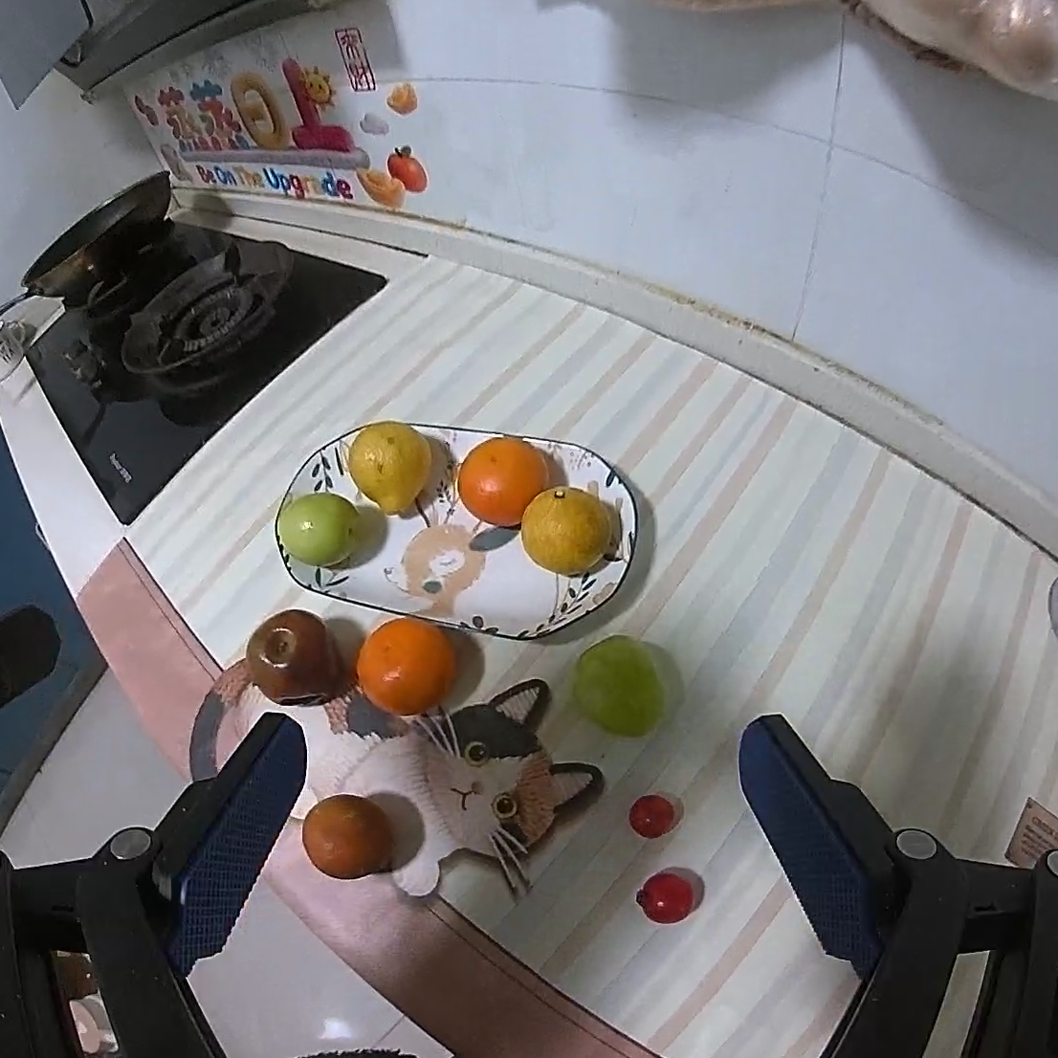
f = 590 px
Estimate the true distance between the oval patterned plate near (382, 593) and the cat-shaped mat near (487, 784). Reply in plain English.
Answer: The vector from the oval patterned plate to the cat-shaped mat has a length of 15.3 cm.
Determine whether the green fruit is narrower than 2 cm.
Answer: no
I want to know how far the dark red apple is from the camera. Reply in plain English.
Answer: The estimated depth of the dark red apple from the camera is 35.6 cm.
